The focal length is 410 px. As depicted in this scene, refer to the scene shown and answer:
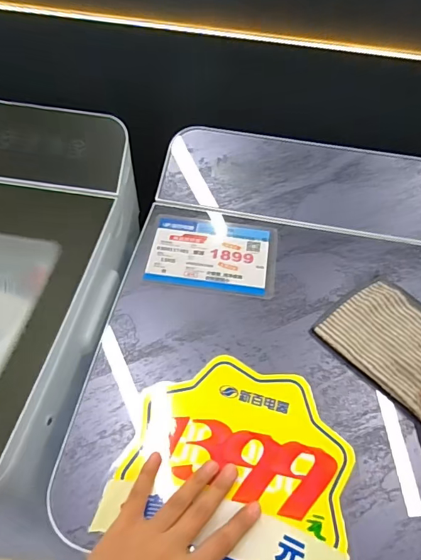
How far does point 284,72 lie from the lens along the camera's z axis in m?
0.729

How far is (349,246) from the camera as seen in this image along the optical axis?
51.8 centimetres

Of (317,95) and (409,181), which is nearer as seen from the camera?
(409,181)

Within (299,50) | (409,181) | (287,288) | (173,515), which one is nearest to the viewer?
(173,515)

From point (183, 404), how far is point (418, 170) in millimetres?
433

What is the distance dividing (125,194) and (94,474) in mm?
379

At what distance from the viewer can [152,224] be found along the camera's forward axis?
0.529 m

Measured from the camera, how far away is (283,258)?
0.497m

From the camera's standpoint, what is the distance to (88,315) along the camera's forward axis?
0.511 meters

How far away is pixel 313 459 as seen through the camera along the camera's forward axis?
35.5 cm

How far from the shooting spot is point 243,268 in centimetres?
48.7

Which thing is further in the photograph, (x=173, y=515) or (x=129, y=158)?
(x=129, y=158)

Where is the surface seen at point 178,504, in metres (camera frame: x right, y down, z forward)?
(-0.026, 0.181, 0.323)

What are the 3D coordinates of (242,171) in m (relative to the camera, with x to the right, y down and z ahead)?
(0.044, -0.146, 0.570)

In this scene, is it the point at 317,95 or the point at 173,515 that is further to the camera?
the point at 317,95

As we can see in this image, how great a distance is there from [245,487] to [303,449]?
62 mm

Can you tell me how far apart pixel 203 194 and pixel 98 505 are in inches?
15.12

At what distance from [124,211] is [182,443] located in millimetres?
356

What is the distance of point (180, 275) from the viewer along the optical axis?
48.0 centimetres

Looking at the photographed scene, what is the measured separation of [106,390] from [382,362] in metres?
0.275

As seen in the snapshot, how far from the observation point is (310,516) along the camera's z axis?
328mm

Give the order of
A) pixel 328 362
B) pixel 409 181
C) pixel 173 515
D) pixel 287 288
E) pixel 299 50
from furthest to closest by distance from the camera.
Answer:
1. pixel 299 50
2. pixel 409 181
3. pixel 287 288
4. pixel 328 362
5. pixel 173 515

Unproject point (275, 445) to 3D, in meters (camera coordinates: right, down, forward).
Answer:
(0.058, 0.149, 0.362)
